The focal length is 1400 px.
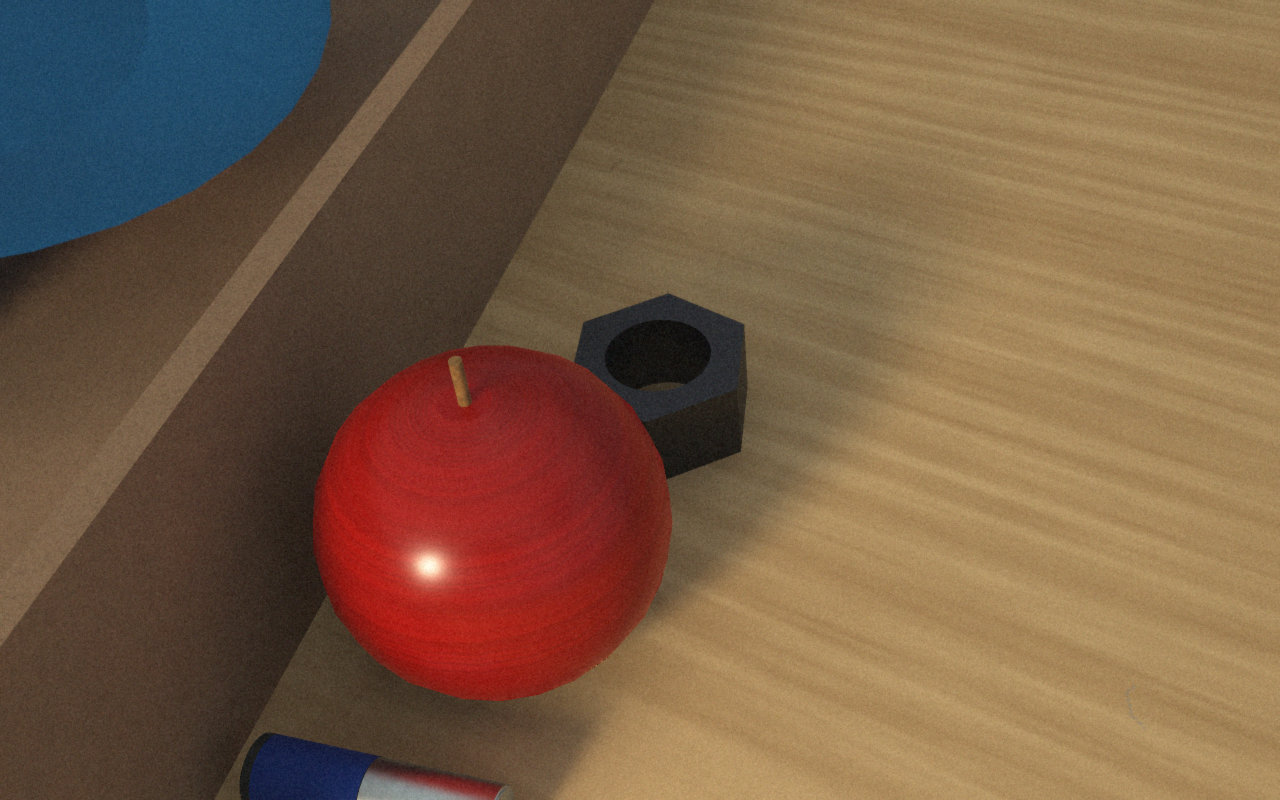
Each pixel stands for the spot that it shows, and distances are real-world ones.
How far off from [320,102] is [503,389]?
0.764ft

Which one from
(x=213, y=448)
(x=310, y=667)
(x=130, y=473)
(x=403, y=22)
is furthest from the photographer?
(x=403, y=22)

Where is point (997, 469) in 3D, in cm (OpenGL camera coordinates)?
(8.1, -1.6, -31.5)

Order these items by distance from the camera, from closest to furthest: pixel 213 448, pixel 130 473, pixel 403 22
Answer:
pixel 130 473
pixel 213 448
pixel 403 22

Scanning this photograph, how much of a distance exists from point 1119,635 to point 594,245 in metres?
0.18

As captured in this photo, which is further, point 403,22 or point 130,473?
point 403,22

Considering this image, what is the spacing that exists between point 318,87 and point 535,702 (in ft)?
0.84

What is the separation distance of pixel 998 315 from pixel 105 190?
0.23 m

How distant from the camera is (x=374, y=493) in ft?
0.81

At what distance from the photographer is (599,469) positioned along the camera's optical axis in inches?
9.85

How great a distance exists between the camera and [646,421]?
0.31 metres

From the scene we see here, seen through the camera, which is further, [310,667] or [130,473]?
[310,667]

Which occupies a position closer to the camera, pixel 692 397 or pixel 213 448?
pixel 213 448

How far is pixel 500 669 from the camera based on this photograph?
0.823 ft

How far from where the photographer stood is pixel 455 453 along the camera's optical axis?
24.5cm

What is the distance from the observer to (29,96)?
1.254 ft

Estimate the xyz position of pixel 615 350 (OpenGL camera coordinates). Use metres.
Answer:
(-0.006, 0.012, -0.331)

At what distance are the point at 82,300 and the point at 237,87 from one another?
73 millimetres

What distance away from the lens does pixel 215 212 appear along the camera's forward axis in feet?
1.35

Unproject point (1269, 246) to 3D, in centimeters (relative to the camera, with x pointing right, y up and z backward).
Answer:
(16.3, 4.0, -36.2)

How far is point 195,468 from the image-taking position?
0.824 ft

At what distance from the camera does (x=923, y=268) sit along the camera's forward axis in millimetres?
369

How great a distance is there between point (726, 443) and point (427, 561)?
3.95 inches
